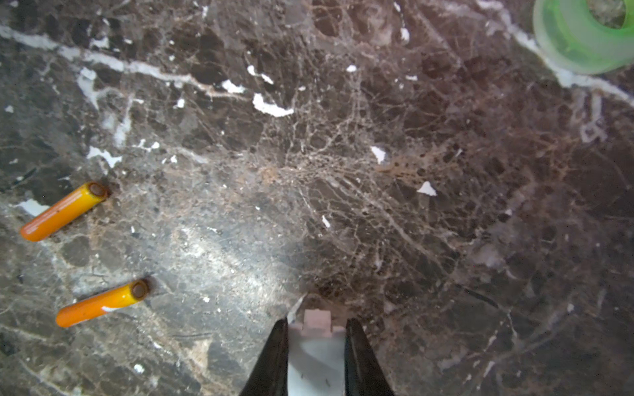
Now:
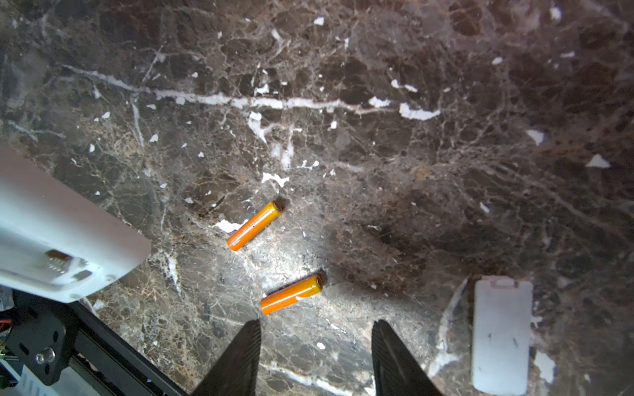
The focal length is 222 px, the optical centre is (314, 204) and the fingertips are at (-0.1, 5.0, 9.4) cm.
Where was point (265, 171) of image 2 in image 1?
[93, 145]
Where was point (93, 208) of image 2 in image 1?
out of view
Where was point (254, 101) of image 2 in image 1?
[88, 54]
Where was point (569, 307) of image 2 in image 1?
[391, 333]
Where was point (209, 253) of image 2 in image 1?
[6, 241]
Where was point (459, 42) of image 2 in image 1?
[318, 40]
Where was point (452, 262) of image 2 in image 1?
[290, 278]
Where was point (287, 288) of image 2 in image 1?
[98, 295]
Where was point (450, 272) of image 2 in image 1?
[287, 288]
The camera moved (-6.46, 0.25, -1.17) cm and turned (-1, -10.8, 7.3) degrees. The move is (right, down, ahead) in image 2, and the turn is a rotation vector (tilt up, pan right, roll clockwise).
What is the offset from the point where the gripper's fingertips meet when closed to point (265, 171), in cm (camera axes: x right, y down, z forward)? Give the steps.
Same point in image 1: (93, 145)
Lens distortion: small
Without the rotation = (93, 145) rotated by (1, 10.8, -7.3) degrees = (158, 172)
Parallax in x = 158 - 265 = -107 px
Pixels from centre = 158 - 314 = -156 px
Depth = (focal length * move right - pixels from centre * move ahead) / parallax = (222 * (-6.46) - (-156) * (-1.17)) / (-107) = (-1434.12 - 182.52) / (-107) = -1616.64 / (-107) = 15.1 cm
Right of the camera = (x - centre x) * depth / focal length = (265 - 314) * 15.1 / 222 = -3.3 cm
Down from the camera = (y - centre y) * depth / focal length = (171 - 204) * 15.1 / 222 = -2.2 cm
From the fingertips = (right, down, depth) - fingertips = (-3.3, -2.2, 15.1) - (-0.1, 5.0, 9.4) = (-3.2, -7.2, 5.7) cm
Would the fingertips close on that exact spot? no
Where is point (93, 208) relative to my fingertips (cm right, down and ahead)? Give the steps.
Same point in image 1: out of view, so can't triangulate
Depth ~ 10.6 cm
Right of the camera = (x - centre x) * depth / focal length = (93 - 314) * 10.6 / 222 = -10.6 cm
Down from the camera = (y - centre y) * depth / focal length = (208 - 204) * 10.6 / 222 = 0.2 cm
From the fingertips = (right, down, depth) - fingertips = (-10.6, 0.2, 10.6) - (-0.1, 5.0, 9.4) = (-10.5, -4.8, 1.2) cm
Would the fingertips close on that exact spot? no
